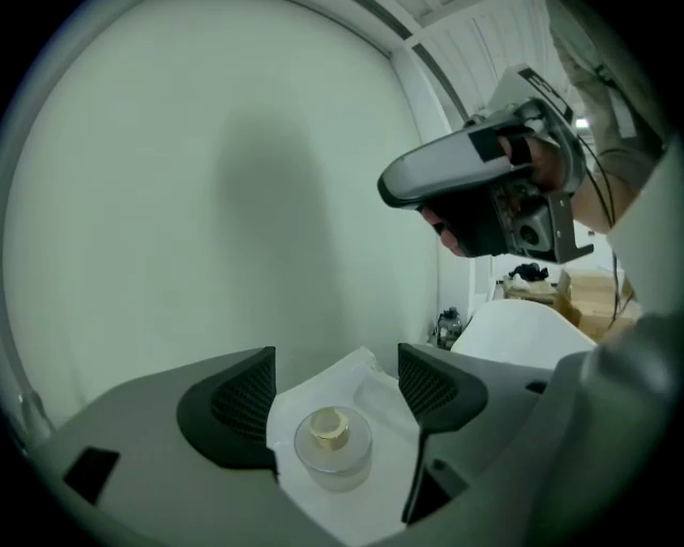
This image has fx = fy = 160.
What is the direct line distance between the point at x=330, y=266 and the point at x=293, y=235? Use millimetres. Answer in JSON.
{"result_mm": 112}
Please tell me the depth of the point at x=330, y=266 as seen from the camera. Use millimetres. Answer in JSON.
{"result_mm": 375}
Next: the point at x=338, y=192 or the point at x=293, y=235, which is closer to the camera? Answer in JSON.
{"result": "point at x=293, y=235"}
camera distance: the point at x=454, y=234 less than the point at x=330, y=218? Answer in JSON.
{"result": true}
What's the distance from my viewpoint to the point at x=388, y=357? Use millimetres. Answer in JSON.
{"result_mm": 564}
